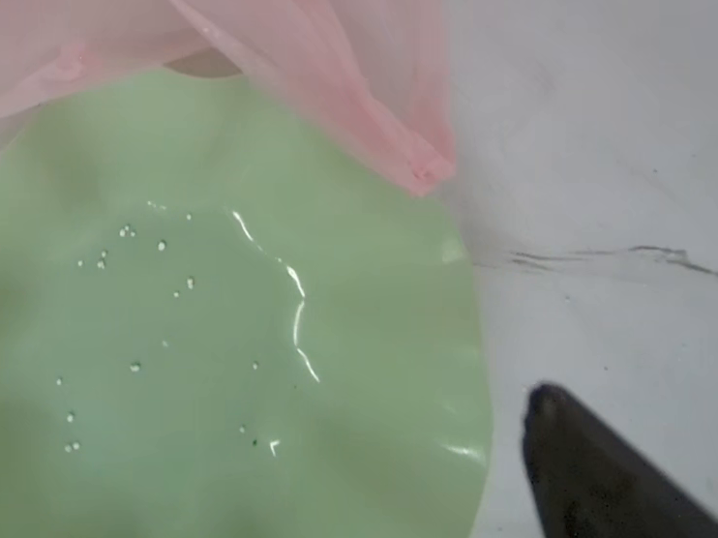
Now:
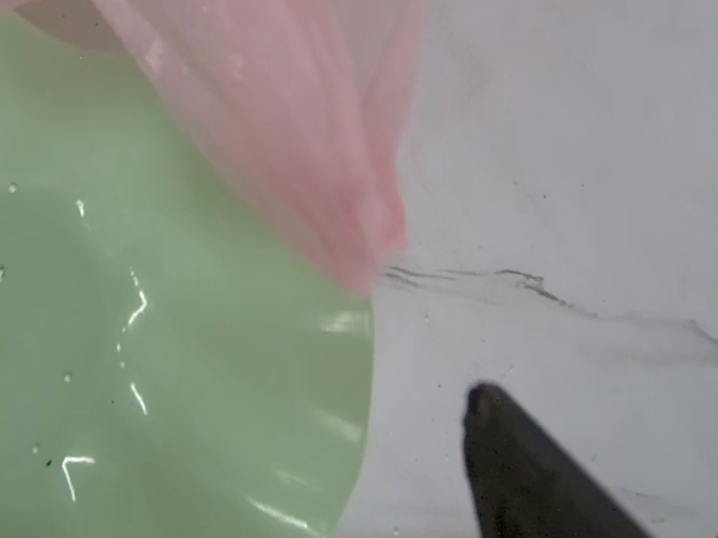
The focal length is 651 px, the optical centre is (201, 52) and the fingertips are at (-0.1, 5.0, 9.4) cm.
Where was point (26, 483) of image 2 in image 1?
[238, 457]
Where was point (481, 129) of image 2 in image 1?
[569, 120]
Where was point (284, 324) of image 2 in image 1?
[410, 282]
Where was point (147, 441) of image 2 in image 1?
[326, 407]
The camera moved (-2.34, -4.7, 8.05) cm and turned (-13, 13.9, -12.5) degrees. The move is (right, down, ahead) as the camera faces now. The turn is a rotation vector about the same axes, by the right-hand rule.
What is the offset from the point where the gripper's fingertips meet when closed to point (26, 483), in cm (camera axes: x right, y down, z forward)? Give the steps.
In image 1: (238, 457)
Lens distortion: small
Corrected for the turn = (238, 457) rotated by (13, -13.9, 12.5) degrees = (16, 266)
Disparity in y = 266 - 483 = -217 px
Pixels from centre = 266 - 52 = 214 px
Depth = (focal length × move down - pixels from centre × move ahead) / disparity = (651 × (-4.7) - 214 × 8.05) / (-217) = (-3059.7 - 1722.7) / (-217) = -4782.4 / (-217) = 22.0 cm
Right of the camera ≈ -5.9 cm
Down from the camera ≈ 13.7 cm
From the fingertips = (right, down, depth) - fingertips = (-5.9, 13.7, 22.0) - (-0.1, 5.0, 9.4) = (-5.8, 8.7, 12.6) cm
Between the fingers? no
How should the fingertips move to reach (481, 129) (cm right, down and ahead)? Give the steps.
In image 1: (569, 120)
Lens distortion: small
Corrected for the turn = (569, 120) rotated by (13, -13.9, 12.5) degrees = (376, 27)
Disparity in x = 376 - 481 = -105 px
Pixels from centre = 376 - 201 = 175 px
Depth = (focal length × move right - pixels from centre × move ahead) / disparity = (651 × (-2.34) - 175 × 8.05) / (-105) = (-1523.34 - 1408.75) / (-105) = -2932.09 / (-105) = 27.9 cm
Right of the camera ≈ 12.1 cm
Down from the camera ≈ 3.1 cm
From the fingertips = (right, down, depth) - fingertips = (12.1, 3.1, 27.9) - (-0.1, 5.0, 9.4) = (12.2, -1.9, 18.5) cm
Between the fingers? no
